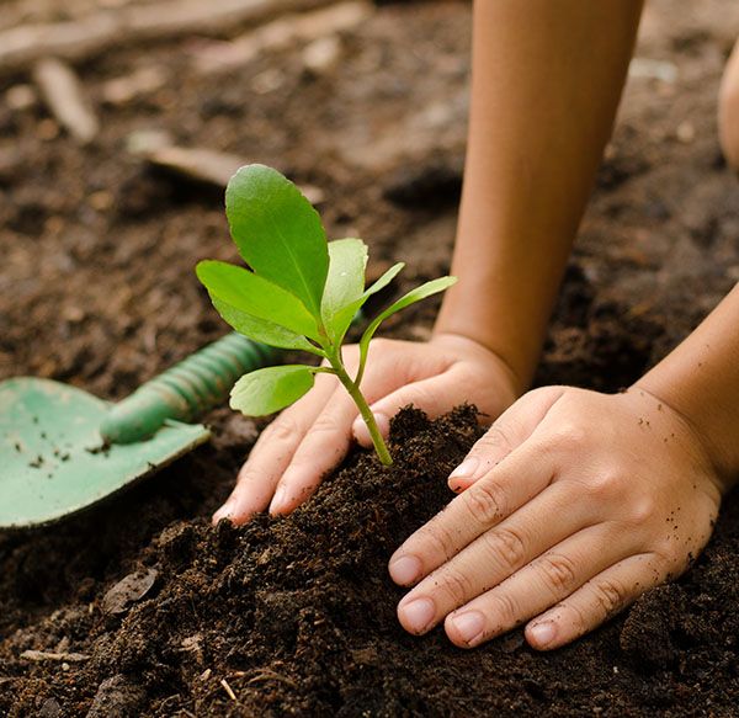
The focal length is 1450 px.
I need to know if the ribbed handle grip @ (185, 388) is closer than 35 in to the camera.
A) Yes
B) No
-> A) Yes
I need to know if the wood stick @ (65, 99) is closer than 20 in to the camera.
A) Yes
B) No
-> B) No
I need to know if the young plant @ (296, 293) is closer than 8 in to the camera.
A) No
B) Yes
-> A) No
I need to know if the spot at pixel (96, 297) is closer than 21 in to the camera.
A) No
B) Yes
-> A) No
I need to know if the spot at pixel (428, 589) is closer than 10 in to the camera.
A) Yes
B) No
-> B) No
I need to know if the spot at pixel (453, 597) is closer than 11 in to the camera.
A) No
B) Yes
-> A) No
